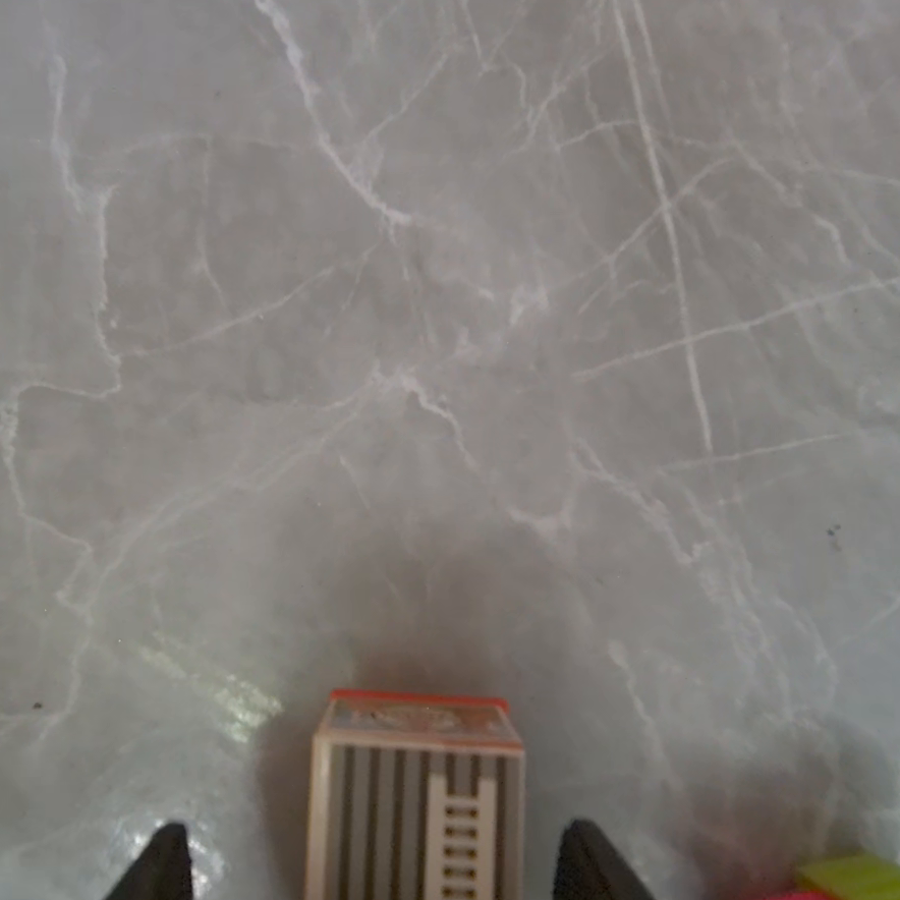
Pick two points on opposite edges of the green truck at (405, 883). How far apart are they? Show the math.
Real size ≈ 2.6 cm
Opposite edges: (306, 881), (521, 887)
Apparent size = sqrt((521 - 306)^2 + (887 - 881)^2) = 215 px
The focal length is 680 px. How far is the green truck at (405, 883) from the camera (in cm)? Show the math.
Distance = focal length * real size / apparent size = 680 * 2.6 / 215 = 8.2 cm
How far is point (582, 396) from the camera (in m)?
0.122
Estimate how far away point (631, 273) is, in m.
0.124
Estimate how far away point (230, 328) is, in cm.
12.7
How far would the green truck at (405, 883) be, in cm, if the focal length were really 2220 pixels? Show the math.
Distance = focal length * real size / apparent size = 2220 * 2.6 / 215 = 26.8 cm
